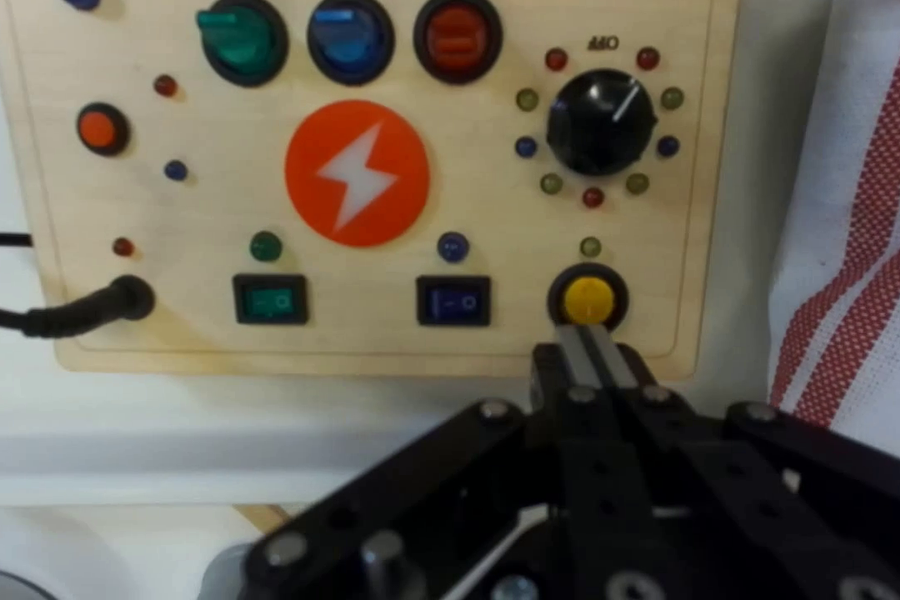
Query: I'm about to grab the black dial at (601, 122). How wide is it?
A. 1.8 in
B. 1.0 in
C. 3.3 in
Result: B
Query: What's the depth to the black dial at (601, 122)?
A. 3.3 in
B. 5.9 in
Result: B
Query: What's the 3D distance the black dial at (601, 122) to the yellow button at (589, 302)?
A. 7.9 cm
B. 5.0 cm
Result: B
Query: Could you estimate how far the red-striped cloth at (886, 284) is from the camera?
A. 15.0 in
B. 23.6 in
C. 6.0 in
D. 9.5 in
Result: C
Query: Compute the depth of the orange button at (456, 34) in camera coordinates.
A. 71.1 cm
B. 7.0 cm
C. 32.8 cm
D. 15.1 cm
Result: D
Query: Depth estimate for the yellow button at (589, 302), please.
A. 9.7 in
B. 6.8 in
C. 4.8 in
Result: B
